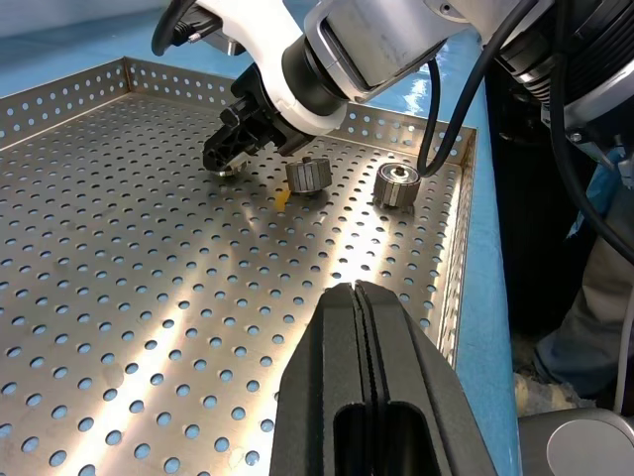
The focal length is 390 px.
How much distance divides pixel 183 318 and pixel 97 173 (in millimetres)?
170

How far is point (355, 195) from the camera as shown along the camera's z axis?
31.2 cm

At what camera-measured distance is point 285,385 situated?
0.233 ft

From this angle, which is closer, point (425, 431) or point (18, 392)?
point (425, 431)

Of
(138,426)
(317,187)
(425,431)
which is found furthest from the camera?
(317,187)

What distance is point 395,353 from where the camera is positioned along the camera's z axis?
2.75 inches

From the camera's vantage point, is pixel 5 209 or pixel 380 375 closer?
pixel 380 375

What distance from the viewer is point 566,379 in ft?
2.770

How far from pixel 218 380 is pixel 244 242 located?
0.101 m

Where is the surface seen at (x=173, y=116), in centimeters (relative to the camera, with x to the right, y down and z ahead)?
(-14.5, -12.4, 39.4)

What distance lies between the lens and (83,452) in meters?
0.155

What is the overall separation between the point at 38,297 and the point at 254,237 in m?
0.126

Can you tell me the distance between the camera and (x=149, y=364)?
18.6 cm

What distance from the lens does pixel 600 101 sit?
0.640 ft

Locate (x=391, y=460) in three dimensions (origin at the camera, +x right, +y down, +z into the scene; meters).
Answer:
(0.013, 0.038, 0.067)

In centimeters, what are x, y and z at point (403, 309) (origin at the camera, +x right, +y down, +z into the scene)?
(1.8, 1.5, 8.2)

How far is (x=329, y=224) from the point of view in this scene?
0.281m

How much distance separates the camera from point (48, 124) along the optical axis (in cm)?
35.7

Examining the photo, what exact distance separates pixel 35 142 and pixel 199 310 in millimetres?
243

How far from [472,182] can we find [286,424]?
0.269 meters

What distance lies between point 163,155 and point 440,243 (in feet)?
0.785

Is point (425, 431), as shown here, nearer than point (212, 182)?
Yes

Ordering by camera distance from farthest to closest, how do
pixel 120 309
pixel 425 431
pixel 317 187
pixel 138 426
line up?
pixel 317 187, pixel 120 309, pixel 138 426, pixel 425 431
